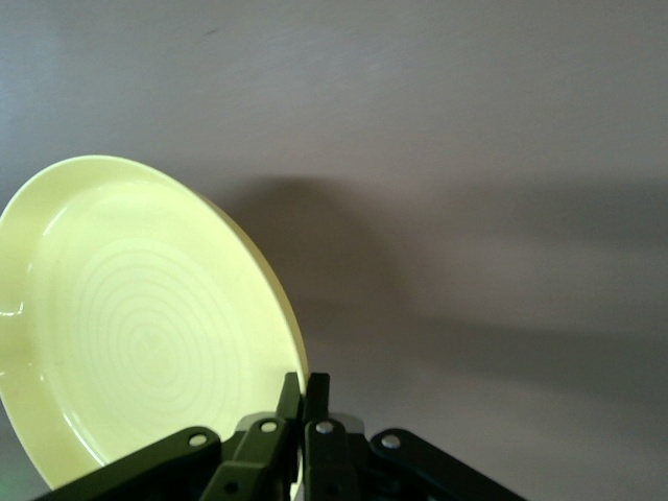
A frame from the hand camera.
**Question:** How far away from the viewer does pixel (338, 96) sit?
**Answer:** 22.4 centimetres

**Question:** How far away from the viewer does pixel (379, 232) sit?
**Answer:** 24.0 centimetres

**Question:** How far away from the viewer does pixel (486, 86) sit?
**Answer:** 20.0 centimetres

